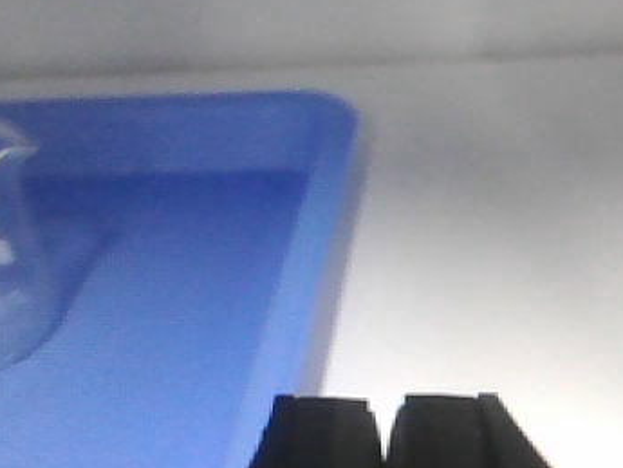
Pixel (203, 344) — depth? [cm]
Roughly 31.7cm.

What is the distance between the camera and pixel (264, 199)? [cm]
Somewhere near 39.4cm.

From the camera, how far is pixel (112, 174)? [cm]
About 43.0cm from the camera.

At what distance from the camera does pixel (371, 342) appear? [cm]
Its depth is about 31.1cm.

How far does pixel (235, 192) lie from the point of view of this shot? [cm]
Maybe 40.1cm.

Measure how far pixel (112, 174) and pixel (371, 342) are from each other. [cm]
Around 17.7cm, point to point.

